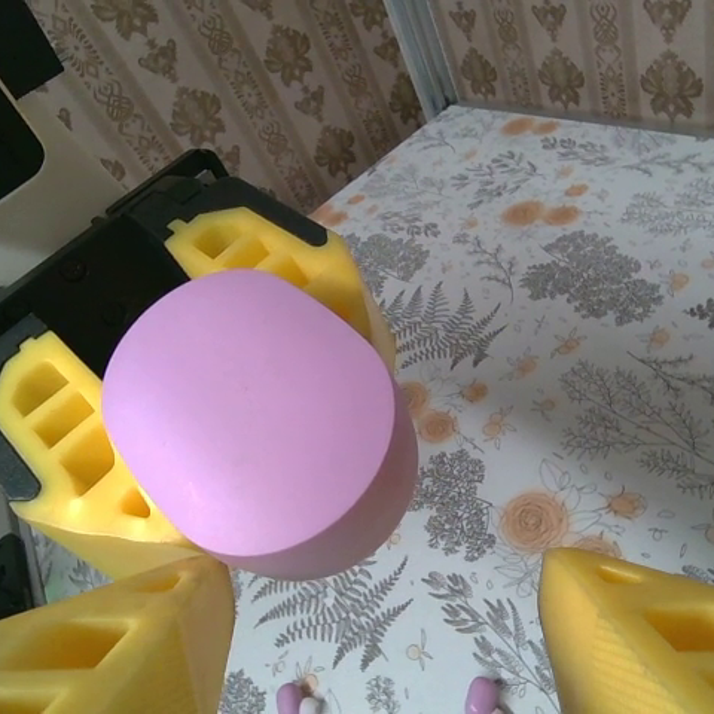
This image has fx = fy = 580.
| measured depth of the pink case @ (259, 420) (inches) | 3 |
